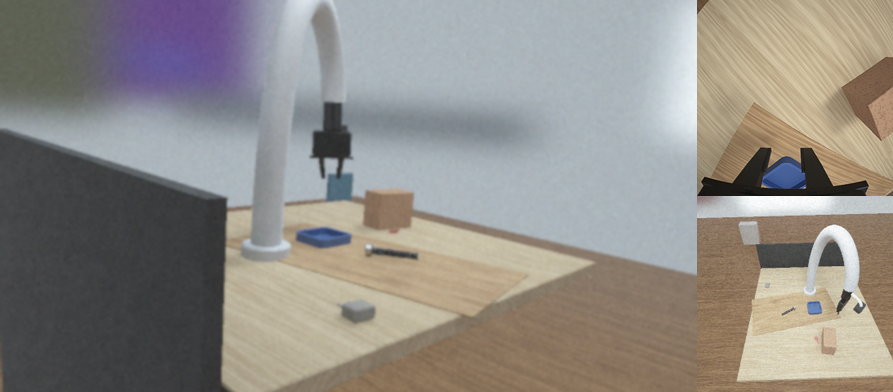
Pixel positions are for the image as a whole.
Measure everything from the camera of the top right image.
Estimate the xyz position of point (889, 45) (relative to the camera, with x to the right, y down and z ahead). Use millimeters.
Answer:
(168, -93, 192)

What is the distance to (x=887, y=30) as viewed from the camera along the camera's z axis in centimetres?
18.4

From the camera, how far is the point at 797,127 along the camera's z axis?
0.232m

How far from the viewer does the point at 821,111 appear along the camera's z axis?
22.4 cm

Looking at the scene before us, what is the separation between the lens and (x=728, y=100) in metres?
0.215

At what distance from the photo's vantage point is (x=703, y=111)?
22.0cm

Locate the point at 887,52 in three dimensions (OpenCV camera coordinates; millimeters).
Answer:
(165, -80, 196)

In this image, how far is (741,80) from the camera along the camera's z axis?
206 millimetres

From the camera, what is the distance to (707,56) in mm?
191

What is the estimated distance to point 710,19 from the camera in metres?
0.173

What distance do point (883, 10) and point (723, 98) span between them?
0.325 m

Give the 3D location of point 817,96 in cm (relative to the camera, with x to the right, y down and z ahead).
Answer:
(3.6, -0.2, 21.7)

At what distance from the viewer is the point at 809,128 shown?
0.766ft

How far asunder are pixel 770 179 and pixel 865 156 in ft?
0.712
